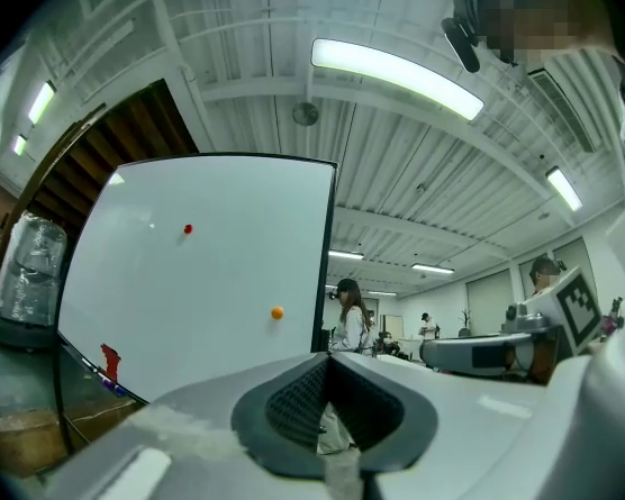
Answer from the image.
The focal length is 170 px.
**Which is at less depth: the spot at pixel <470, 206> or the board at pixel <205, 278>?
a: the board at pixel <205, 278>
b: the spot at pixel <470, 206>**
a

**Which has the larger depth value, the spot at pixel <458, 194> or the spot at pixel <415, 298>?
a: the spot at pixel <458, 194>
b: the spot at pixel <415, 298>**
b

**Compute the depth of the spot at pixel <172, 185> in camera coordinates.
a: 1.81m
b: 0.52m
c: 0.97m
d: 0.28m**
b

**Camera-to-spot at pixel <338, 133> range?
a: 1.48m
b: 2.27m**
a

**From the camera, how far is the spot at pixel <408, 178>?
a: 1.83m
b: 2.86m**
a

